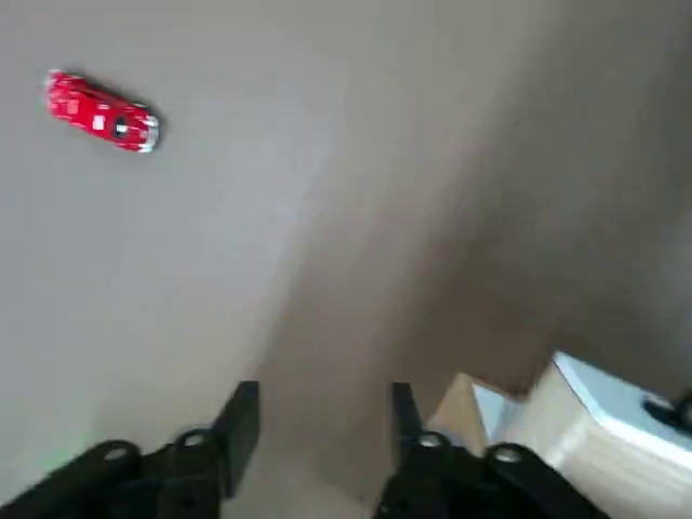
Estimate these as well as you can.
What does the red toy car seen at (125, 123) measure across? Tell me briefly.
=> About 0.043 m across.
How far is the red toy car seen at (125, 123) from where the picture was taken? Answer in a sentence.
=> It's about 0.406 m away.
